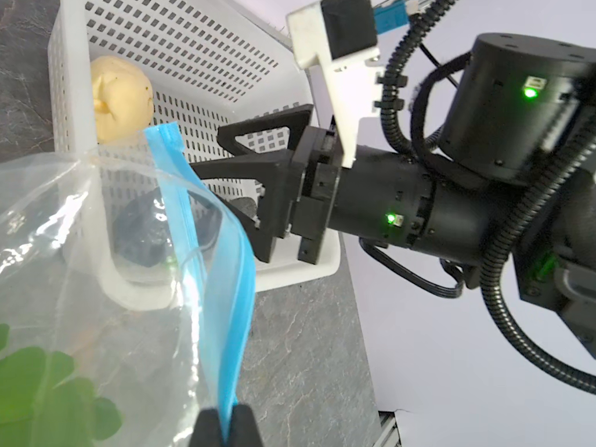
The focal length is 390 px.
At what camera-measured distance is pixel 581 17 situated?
2.296 ft

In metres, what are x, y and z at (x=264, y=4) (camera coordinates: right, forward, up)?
(-0.065, 0.692, 0.367)

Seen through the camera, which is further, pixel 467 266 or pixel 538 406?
pixel 538 406

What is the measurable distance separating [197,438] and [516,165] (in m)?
0.208

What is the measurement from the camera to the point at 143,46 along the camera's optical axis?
1.204 ft

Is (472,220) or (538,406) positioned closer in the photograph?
(472,220)

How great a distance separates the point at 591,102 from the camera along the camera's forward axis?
21.4 centimetres

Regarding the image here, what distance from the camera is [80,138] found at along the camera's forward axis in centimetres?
20.9

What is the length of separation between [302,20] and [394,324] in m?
0.703

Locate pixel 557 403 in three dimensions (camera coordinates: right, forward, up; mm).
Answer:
(395, 732, -265)

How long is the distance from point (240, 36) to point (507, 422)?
28.75 inches

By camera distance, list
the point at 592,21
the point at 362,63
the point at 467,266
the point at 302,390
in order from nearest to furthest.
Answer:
the point at 362,63, the point at 467,266, the point at 302,390, the point at 592,21

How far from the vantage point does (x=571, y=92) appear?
0.209 meters

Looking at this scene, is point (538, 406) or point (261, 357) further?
point (538, 406)

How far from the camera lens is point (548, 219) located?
0.246m

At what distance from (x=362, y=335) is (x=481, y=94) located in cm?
63.0

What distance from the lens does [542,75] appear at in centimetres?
20.6

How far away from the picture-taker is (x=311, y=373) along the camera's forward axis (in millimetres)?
595

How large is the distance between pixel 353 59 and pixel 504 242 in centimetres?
12.7

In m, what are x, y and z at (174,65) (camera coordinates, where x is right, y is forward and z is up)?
(-0.137, 0.411, 0.164)

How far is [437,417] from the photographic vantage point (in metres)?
0.807

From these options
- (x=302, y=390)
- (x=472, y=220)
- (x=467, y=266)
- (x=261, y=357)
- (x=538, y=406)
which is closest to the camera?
(x=472, y=220)

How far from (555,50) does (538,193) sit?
0.065 m
